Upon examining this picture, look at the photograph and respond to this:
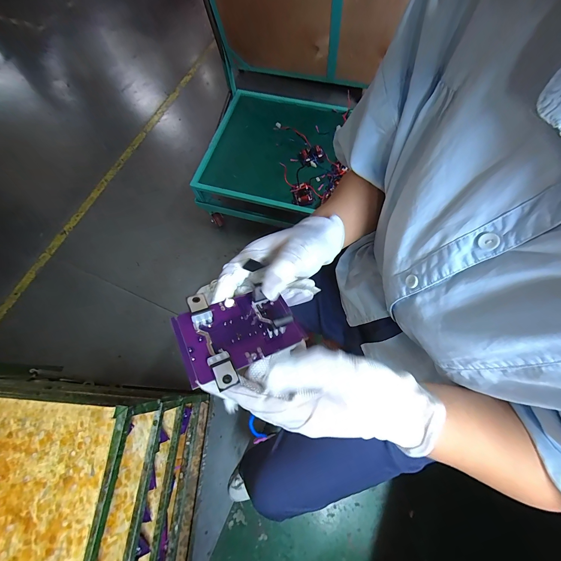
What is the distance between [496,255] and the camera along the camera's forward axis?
0.623ft

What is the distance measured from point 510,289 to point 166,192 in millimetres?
1495

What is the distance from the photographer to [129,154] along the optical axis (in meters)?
1.441

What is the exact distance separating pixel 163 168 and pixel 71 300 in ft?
2.853

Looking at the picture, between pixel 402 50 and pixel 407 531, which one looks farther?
pixel 407 531

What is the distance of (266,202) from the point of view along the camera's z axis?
39.71 inches

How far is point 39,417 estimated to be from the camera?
427 mm

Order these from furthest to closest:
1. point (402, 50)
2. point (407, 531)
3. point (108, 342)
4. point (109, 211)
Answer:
point (109, 211), point (108, 342), point (407, 531), point (402, 50)

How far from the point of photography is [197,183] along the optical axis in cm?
102.5

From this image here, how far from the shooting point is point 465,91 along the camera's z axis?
18.7cm

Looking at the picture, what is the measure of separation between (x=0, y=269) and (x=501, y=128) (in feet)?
5.617

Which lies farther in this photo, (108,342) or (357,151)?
(108,342)

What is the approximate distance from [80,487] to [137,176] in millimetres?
1427

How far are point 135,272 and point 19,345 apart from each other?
0.497m

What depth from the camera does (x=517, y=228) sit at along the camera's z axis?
17.9 cm

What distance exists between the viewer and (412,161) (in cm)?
25.0

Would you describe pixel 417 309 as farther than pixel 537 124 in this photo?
Yes

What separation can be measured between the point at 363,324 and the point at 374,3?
0.924 m

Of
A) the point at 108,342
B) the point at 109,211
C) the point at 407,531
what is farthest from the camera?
the point at 109,211

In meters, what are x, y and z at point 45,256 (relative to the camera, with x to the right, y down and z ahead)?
(-1.071, -0.109, 1.190)

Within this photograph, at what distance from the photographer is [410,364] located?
33.5 cm

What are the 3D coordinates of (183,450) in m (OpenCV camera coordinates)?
(-0.265, 0.467, 0.715)

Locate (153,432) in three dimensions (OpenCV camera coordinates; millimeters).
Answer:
(-256, 306, 524)
